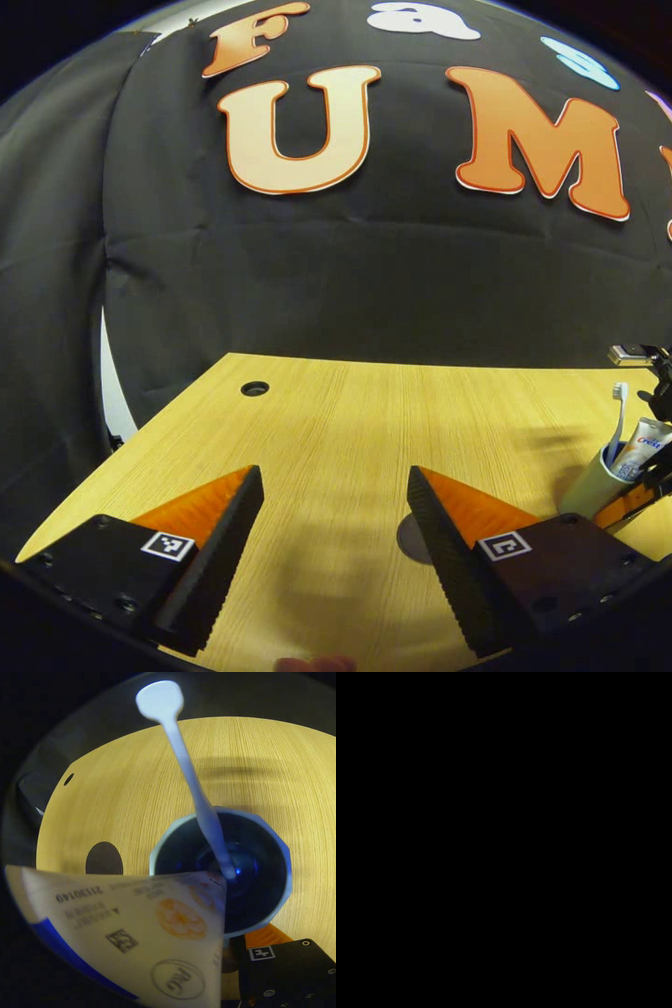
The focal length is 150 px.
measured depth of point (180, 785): 0.21 m
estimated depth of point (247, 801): 0.17 m
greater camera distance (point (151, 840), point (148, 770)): Point (148, 770)
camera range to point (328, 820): 0.12 m
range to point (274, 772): 0.17 m
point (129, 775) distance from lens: 0.26 m
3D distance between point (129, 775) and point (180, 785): 0.11 m
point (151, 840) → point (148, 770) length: 0.14 m
